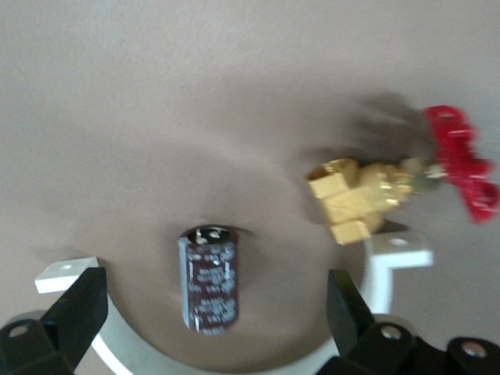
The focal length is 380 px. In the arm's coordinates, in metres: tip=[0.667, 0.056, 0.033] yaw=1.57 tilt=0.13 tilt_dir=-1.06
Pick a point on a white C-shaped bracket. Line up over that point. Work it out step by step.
White C-shaped bracket: pixel (125, 351)
Where the gripper would land: (222, 274)
Gap right in the image ≈ -0.058 m
Gap up in the image ≈ -0.056 m
Image right, in the arm's axes = (cos(yaw), sin(yaw)) = (cos(1.57), sin(1.57)) = (0.001, 1.000)
Image up, in the arm's axes = (-sin(yaw), cos(yaw)) = (-1.000, 0.001)
Move = gap right × image right + gap up × image up = -0.058 × (0.001, 1.000) + (-0.056) × (-1.000, 0.001) = (0.056, -0.058) m
Goal = tip + move = (0.667, 0.056) + (0.056, -0.058) = (0.723, -0.002) m
Length of the move = √(0.056² + (-0.058)²) = 0.081 m
Lined up already (within 0.02 m)? 0.081 ≥ 0.02, so no
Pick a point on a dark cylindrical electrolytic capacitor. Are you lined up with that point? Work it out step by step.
Dark cylindrical electrolytic capacitor: pixel (208, 247)
Where the gripper would land: (222, 274)
Gap right in the image ≈ -0.006 m
Gap up in the image ≈ 0.012 m
Image right, in the arm's axes = (cos(yaw), sin(yaw)) = (cos(1.57), sin(1.57)) = (0.001, 1.000)
Image up, in the arm's axes = (-sin(yaw), cos(yaw)) = (-1.000, 0.001)
Move = gap right × image right + gap up × image up = -0.006 × (0.001, 1.000) + 0.012 × (-1.000, 0.001) = (-0.012, -0.006) m
Goal = tip + move = (0.667, 0.056) + (-0.012, -0.006) = (0.655, 0.050) m
Length of the move = √((-0.012)² + (-0.006)²) = 0.013 m
Lined up (within 0.02 m)? 0.013 < 0.02, so yes
